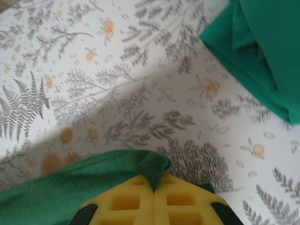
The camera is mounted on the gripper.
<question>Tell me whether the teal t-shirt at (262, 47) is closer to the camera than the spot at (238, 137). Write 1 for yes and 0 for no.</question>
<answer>1</answer>
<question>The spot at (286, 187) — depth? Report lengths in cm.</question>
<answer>About 14 cm</answer>
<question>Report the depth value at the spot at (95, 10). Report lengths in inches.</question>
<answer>About 9 in</answer>
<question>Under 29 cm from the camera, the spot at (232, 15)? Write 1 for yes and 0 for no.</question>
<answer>1</answer>
